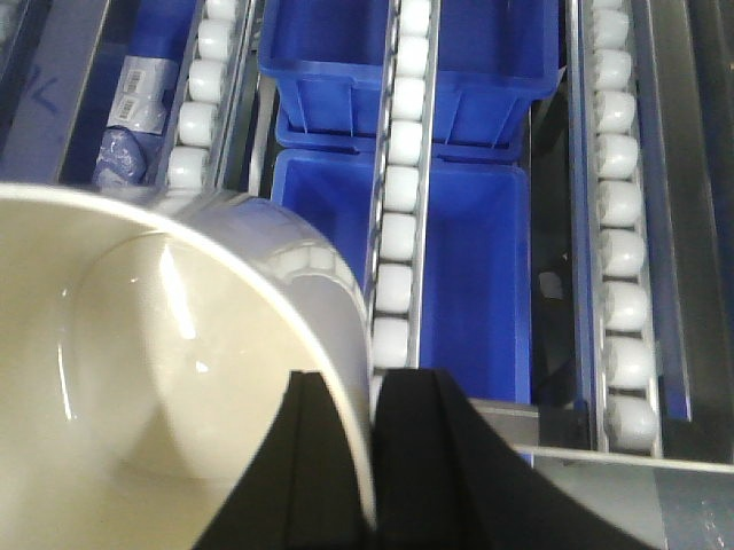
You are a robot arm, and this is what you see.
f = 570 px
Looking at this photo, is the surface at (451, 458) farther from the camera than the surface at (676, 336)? Nope.
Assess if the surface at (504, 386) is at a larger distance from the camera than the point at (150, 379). Yep.
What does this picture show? A large pale suction cup is seen close up above blue plastic bins and rows of white rollers.
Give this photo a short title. Suction cup above blue bins
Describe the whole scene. A large, shiny, pale cup fills the lower left, with a dark shape beside it at the bottom. Beyond it, blue plastic bins sit below metal rails lined with white rollers. At the upper left there is a clear plastic package with a white label.
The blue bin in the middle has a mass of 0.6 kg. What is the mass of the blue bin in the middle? The blue bin in the middle has a mass of 0.6 kg.
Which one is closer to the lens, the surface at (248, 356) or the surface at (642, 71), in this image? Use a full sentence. Looking at the surface at (248, 356) and the surface at (642, 71), the camera sits closer to the surface at (248, 356).
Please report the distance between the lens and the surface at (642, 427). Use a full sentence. The distance from the camera to the surface at (642, 427) is 339 mm.
